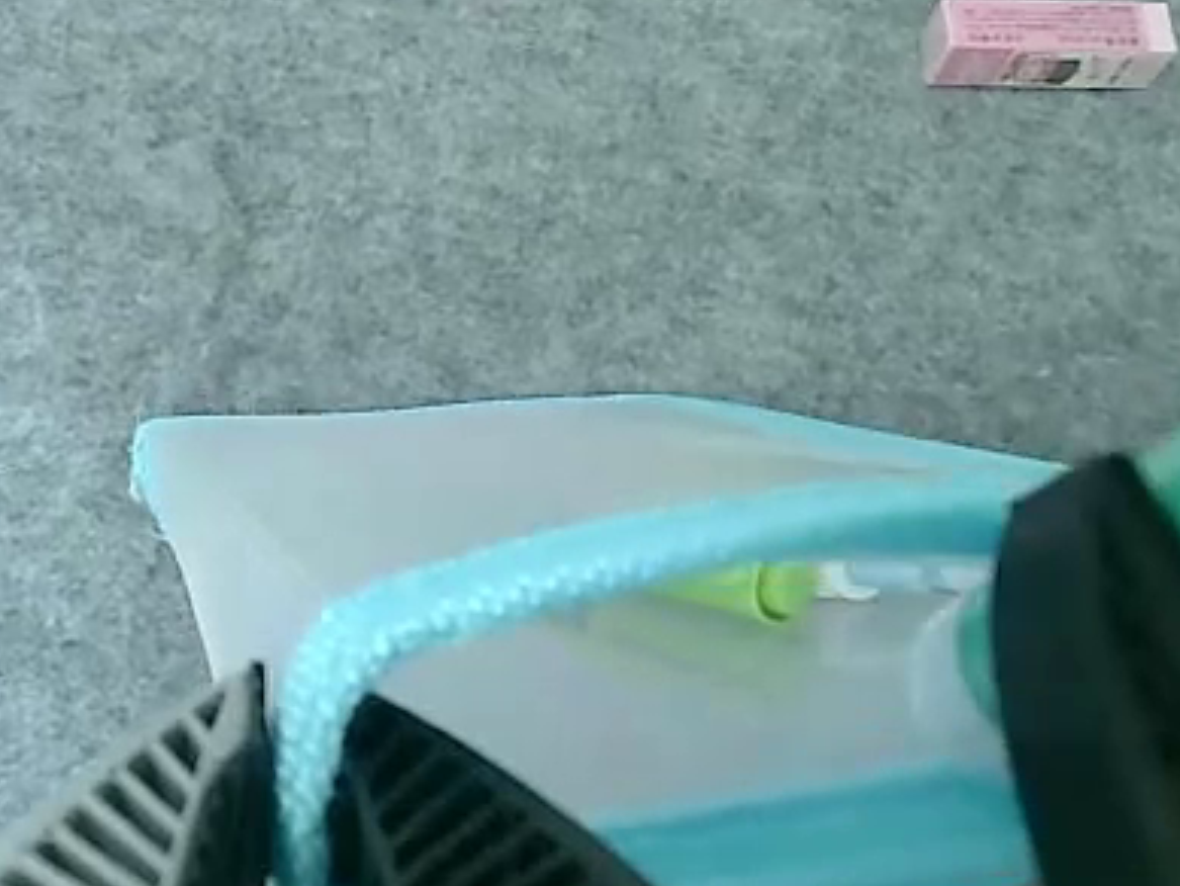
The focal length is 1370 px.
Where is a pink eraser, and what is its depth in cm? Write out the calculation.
Pixel: (981, 37)
Endpoints: (926, 42), (1175, 42)
Apparent span = 1175 - 926 = 249 px
True span ≈ 6.0 cm
Depth = focal length · true span / apparent span = 1370 · 6.0 / 249 = 33.0 cm
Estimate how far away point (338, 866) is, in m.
0.121
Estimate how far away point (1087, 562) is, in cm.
11.8
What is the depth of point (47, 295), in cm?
31.9
